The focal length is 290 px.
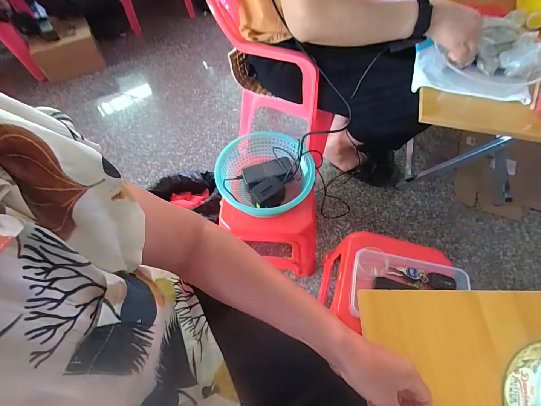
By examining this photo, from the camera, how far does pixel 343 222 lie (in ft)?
3.40

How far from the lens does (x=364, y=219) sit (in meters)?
1.06

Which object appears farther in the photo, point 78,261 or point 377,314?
point 377,314

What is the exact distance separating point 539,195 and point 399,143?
2.159 ft

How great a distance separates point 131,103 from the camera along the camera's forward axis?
1.44m

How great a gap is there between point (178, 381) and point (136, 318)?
0.435 feet

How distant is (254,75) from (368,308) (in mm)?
778

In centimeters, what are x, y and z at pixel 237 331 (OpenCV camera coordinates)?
(-5.5, 21.6, 48.7)

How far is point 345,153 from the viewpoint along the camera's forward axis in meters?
1.07

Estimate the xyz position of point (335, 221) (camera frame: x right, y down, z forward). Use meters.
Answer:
(0.232, 0.066, 1.042)

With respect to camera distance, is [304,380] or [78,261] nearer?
[78,261]

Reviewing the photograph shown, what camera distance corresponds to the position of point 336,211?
106.7 cm

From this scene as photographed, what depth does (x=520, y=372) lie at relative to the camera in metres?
0.35

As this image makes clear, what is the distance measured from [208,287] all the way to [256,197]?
37.8cm

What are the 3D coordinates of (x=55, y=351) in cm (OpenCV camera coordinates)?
(-14.0, 9.7, 18.8)

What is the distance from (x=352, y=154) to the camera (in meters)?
1.05

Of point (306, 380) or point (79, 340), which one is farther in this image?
point (306, 380)

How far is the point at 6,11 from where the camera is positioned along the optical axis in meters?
1.32

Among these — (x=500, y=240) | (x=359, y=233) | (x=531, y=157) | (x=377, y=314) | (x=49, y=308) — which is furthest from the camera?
(x=531, y=157)

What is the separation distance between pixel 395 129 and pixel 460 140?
55.0 centimetres

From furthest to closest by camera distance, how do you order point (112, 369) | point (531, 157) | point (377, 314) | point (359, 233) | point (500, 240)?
point (531, 157) > point (500, 240) > point (359, 233) > point (377, 314) > point (112, 369)

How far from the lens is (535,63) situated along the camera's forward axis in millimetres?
603

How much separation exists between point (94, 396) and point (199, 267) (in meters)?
0.15
